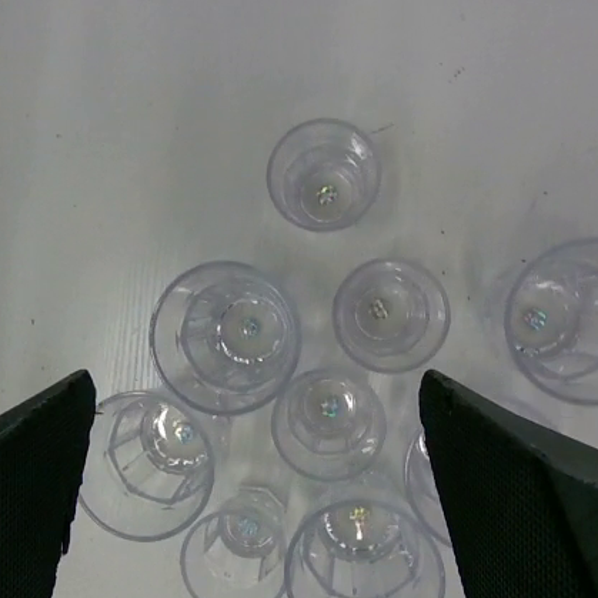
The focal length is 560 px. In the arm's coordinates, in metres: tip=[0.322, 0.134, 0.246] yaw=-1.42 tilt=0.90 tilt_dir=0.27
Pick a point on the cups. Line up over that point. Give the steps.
Cups: pixel (226, 334)
Where the gripper would land: (308, 343)
Gap right in the image ≈ -0.058 m
Gap up in the image ≈ 0.007 m
Image right, in the arm's axes = (cos(yaw), sin(yaw)) = (cos(-1.42), sin(-1.42)) = (0.150, -0.989)
Image up, in the arm's axes = (-sin(yaw), cos(yaw)) = (0.989, 0.150)
Move = gap right · image right + gap up · image up = -0.058 · (0.150, -0.989) + 0.007 · (0.989, 0.150) = (-0.002, 0.058) m
Target = tip + move = (0.322, 0.134) + (-0.002, 0.058) = (0.320, 0.192) m
Distance to move = √((-0.002)² + 0.058²) = 0.058 m
Lined up before the move (within 0.02 m)? 0.058 ≥ 0.02, so no
